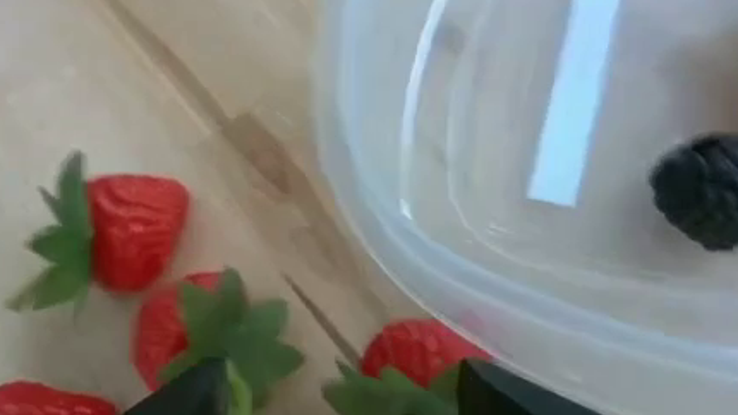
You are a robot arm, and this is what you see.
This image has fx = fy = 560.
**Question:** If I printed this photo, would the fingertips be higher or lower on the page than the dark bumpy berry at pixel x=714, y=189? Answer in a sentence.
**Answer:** In the photo, the fingertips appear lower than the dark bumpy berry at pixel x=714, y=189.

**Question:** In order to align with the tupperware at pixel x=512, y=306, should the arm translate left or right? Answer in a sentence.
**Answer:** The lateral correction needed for the tupperware at pixel x=512, y=306 is to the right.

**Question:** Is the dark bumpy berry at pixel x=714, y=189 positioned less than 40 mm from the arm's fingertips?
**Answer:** Nope.

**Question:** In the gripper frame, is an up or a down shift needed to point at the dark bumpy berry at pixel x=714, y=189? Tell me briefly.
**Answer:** Move up.

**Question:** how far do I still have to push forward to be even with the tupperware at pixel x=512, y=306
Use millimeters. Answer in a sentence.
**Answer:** Projected onto the approach axis, the distance from the fingertips to the tupperware at pixel x=512, y=306 comes to 35 mm.

